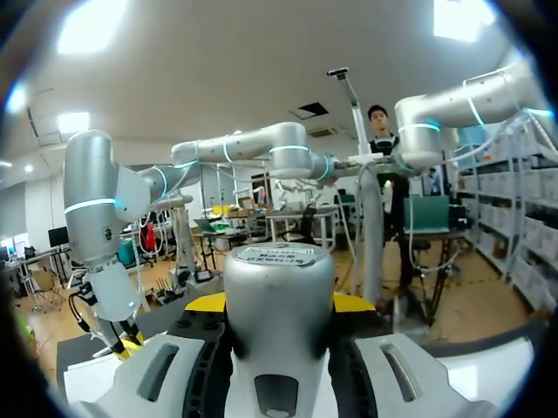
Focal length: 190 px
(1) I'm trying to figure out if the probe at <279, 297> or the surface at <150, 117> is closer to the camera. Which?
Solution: The probe at <279, 297>
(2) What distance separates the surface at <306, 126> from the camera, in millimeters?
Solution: 3742 millimeters
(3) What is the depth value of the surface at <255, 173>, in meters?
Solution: 5.407 meters
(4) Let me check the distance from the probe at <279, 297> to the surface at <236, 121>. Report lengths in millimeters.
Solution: 3720 millimeters
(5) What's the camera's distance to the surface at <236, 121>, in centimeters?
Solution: 315.9 centimeters
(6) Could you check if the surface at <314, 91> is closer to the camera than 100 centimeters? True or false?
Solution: False
